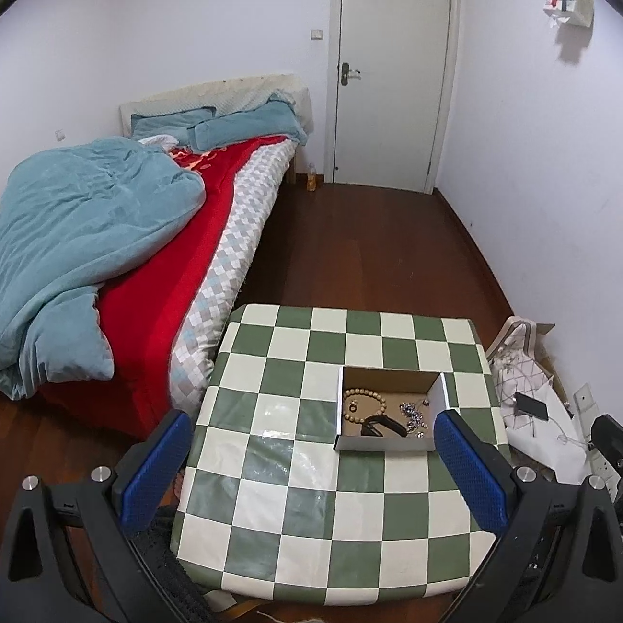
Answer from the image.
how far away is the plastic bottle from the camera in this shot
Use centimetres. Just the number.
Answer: 209.6
